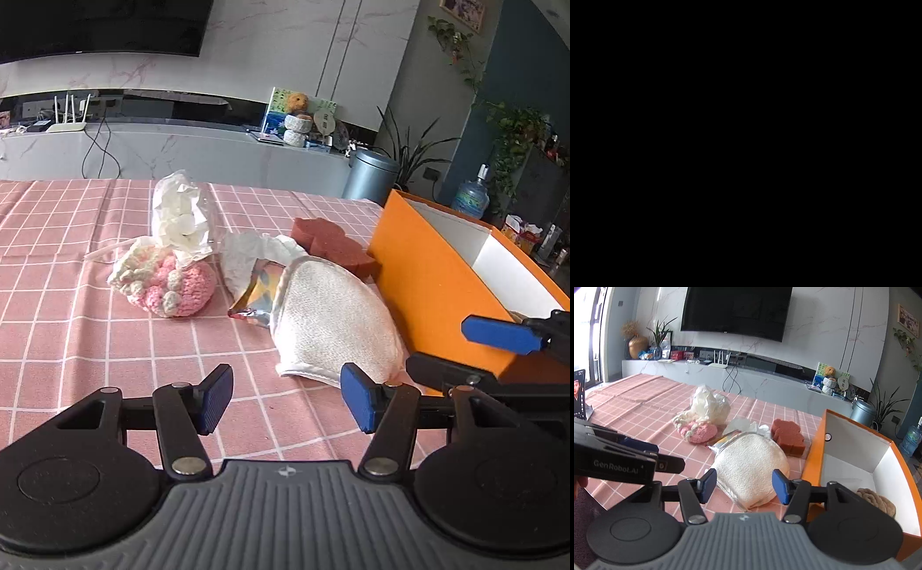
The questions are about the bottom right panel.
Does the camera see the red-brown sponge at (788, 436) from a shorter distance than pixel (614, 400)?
Yep.

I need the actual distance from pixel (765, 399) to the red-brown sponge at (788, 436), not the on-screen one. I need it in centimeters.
129.2 cm.

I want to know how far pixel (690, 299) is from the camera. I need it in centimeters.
137.7 cm.

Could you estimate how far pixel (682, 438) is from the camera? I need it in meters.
0.353 m.

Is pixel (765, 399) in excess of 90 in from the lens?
Nope.

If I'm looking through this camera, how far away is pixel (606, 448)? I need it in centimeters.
7.5 cm.

